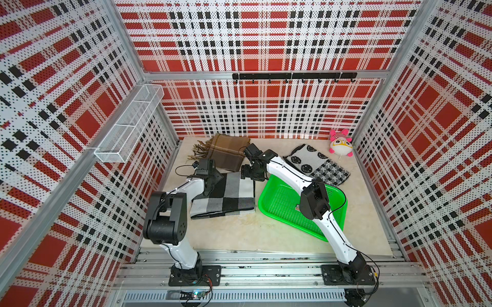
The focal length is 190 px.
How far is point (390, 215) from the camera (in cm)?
94.5
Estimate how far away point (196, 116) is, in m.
1.15
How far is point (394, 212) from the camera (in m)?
0.92
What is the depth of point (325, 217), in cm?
64.2
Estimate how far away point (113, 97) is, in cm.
74.6
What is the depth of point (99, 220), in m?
0.67
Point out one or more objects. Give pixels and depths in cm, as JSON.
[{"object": "white wire mesh shelf", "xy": [117, 146], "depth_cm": 69.5}, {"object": "black hook rail", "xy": [269, 77], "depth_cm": 89.9}, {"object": "pink white plush toy", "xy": [341, 144], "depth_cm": 111.0}]
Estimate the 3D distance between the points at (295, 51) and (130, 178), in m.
0.93
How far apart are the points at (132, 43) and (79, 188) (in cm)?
63.2
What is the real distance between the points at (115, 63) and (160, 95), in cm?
20.1
